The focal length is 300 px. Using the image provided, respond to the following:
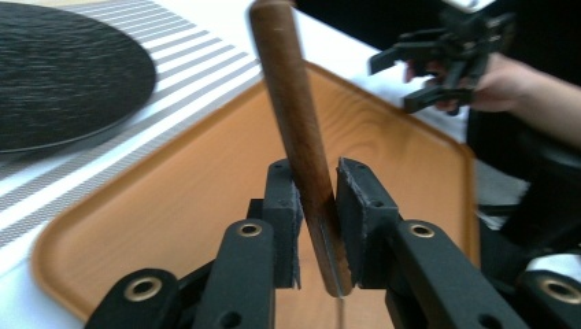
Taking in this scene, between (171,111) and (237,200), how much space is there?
121 mm

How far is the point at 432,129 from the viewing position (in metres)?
0.395

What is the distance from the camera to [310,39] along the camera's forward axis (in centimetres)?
50.8

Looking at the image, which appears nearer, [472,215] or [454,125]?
[472,215]

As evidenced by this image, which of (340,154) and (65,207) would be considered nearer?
(65,207)

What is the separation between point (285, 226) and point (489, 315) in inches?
1.83

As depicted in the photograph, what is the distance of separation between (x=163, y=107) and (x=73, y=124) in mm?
79

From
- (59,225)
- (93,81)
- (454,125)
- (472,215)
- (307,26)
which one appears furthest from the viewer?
(307,26)

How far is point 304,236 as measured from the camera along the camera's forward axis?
0.228 metres

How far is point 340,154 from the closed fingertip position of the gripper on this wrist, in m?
0.204

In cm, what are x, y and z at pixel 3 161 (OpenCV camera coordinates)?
(-19.5, -0.3, 20.1)

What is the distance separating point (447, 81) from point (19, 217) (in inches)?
15.09

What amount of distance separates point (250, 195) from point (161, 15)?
329 mm

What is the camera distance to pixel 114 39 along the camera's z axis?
1.009 feet

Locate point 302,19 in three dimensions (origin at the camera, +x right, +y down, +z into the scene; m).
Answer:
(0.022, -0.275, 0.562)

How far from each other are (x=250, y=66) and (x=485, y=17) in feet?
0.887

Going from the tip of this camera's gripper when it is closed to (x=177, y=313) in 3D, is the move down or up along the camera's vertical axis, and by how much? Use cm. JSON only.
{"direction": "down", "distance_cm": 2.1}

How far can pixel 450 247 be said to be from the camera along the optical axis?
0.064m

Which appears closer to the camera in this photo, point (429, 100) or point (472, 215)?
point (472, 215)

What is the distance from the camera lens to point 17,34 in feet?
0.914

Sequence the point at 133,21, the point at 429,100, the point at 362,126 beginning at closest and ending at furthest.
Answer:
the point at 429,100 → the point at 362,126 → the point at 133,21

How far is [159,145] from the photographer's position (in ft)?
0.831

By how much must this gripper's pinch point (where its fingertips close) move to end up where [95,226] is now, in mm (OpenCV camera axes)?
(-133, 32, 73)

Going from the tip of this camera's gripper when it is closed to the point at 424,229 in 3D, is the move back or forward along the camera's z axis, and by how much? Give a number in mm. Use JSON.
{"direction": "back", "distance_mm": 42}

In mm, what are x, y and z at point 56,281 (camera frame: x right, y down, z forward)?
(-126, 63, 159)

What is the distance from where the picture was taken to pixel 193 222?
0.210m

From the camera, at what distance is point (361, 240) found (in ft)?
0.257
